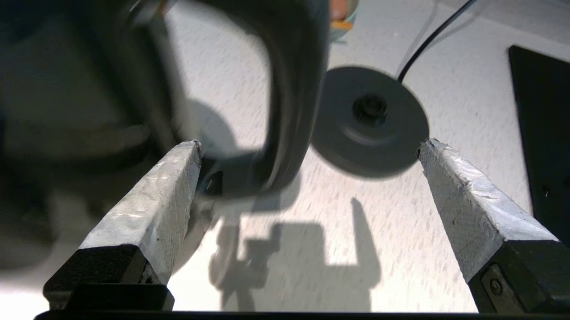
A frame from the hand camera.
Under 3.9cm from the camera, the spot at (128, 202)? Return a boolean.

false

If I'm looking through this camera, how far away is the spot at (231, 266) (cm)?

22.9

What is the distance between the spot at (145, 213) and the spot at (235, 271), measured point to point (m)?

0.161

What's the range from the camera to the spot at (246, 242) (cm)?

23.9

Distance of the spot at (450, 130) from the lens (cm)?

33.5

